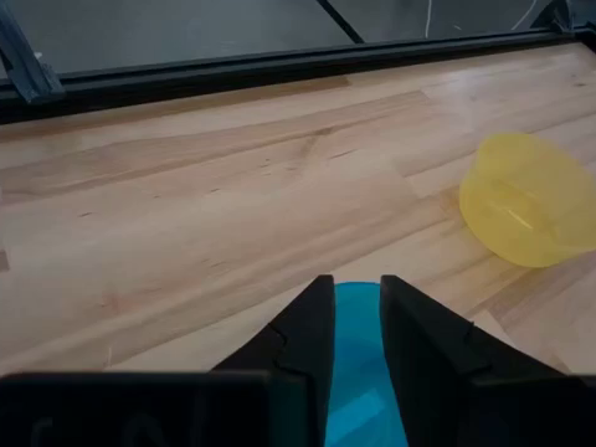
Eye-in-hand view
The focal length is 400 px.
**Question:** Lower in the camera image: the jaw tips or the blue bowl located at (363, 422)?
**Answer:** The blue bowl located at (363, 422)

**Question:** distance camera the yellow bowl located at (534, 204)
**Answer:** 37 centimetres

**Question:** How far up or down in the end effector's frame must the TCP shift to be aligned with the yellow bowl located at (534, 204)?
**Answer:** Down by 5 centimetres

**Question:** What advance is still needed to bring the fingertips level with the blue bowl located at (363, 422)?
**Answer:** 7 centimetres

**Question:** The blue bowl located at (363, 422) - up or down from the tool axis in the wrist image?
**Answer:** Down

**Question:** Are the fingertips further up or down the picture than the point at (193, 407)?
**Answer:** Up

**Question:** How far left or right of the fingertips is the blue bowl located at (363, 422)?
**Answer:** Right by 1 centimetre

